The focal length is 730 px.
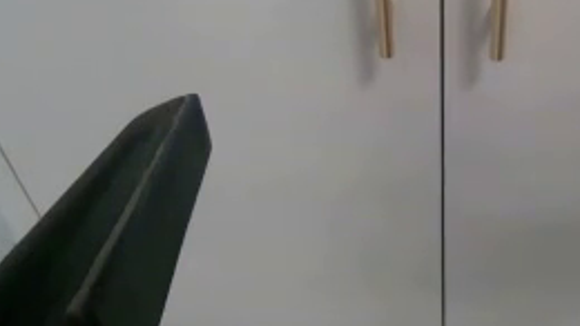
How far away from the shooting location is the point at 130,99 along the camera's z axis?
61.8 cm

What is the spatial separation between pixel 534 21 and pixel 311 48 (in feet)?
0.546

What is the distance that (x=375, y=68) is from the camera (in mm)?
555

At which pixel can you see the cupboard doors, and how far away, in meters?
(440, 50), 0.533 meters

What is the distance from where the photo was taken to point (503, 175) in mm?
618

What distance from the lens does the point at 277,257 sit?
0.744 meters

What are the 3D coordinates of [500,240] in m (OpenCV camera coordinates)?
(0.202, 0.075, 0.680)

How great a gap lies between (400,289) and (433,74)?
28.6 centimetres

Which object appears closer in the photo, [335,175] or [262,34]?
[262,34]

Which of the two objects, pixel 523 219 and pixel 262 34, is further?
pixel 523 219

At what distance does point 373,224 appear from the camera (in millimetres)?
688

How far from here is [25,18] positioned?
22.72 inches

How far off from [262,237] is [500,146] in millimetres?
255

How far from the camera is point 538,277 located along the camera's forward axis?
2.347ft

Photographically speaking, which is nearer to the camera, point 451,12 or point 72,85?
point 451,12

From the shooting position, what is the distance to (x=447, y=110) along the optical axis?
57.4cm

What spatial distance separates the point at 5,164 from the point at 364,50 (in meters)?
0.350

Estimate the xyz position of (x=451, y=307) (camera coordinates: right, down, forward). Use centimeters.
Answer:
(17.3, 15.5, 76.9)
